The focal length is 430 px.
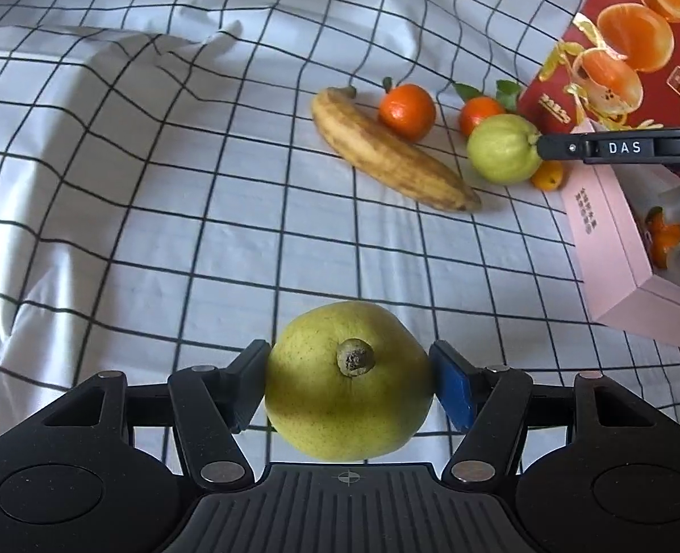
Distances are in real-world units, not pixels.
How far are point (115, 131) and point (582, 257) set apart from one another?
36.8 centimetres

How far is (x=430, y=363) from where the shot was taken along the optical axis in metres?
0.130

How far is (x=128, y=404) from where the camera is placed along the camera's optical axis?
0.264 feet

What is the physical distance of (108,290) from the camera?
0.196 metres

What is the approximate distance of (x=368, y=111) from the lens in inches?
13.35

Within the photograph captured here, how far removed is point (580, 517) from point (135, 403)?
0.087 meters

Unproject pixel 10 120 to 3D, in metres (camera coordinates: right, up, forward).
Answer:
(-0.200, 0.089, 0.186)

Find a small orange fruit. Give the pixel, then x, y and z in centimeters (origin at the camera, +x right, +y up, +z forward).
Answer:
(549, 177), at (18.8, 8.6, 34.2)

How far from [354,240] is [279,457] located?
13.8cm

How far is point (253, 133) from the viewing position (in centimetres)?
28.7

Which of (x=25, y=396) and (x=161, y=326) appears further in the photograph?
(x=161, y=326)

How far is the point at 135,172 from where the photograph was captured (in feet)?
0.783

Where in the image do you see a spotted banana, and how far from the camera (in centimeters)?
[392, 151], 27.3 centimeters

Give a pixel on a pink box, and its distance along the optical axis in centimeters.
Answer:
[624, 257], 26.7 centimeters

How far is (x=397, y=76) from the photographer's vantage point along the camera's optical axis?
36.2 cm

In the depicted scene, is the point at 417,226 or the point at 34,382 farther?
the point at 417,226

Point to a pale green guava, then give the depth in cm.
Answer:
(504,149), 28.8 cm

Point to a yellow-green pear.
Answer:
[349,379]

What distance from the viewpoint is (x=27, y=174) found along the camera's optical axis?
0.597 feet

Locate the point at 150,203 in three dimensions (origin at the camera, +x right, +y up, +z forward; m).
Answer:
(-0.112, 0.042, 0.232)

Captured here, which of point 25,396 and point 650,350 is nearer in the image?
point 25,396

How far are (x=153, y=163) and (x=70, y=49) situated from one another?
107 mm
